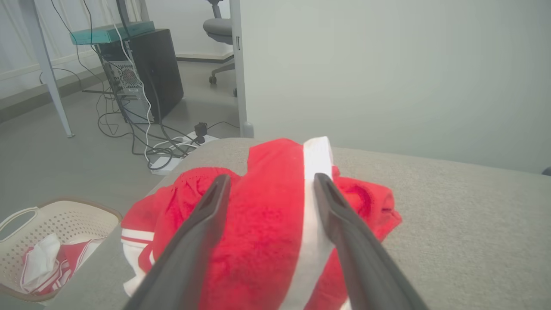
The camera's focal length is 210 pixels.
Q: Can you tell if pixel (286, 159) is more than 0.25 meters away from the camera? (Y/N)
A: N
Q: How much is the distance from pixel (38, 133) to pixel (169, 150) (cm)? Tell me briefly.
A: The real-world distance between pixel (38, 133) and pixel (169, 150) is approximately 97.5 centimeters.
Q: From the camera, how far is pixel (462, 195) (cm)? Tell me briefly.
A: The z-distance from the camera to pixel (462, 195) is 27.5 centimeters.
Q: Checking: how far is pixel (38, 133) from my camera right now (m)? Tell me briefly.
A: From the viewpoint of this photo, pixel (38, 133) is 1.255 meters away.
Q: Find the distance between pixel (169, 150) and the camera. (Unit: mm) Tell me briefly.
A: The range from the camera to pixel (169, 150) is 1045 millimeters.
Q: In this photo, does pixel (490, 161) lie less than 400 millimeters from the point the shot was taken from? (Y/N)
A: N
